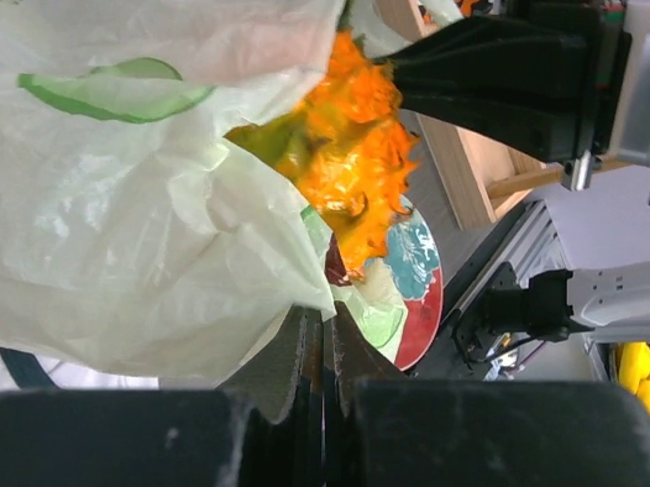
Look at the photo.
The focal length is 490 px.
### Tell me the distance from the viewpoint to pixel [342, 360]. Use millimetres. Digits only.
93

### How much distance lies between pixel [444, 113] and pixel [342, 360], point to point? Use millimetres. Digits only.
187

### Of the two, pixel [457, 223] and pixel [444, 113], which one is farther back?
pixel [457, 223]

